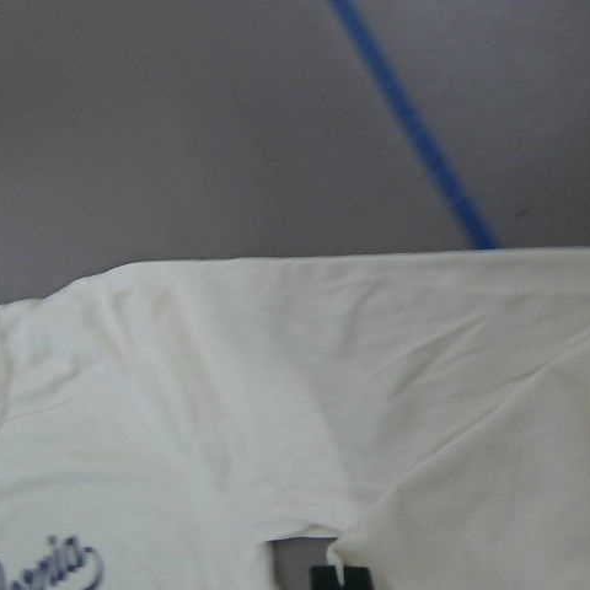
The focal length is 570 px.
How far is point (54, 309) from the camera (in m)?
0.365
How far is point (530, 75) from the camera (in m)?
0.255
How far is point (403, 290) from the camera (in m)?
0.276
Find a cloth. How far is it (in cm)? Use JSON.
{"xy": [467, 412], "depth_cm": 26.1}
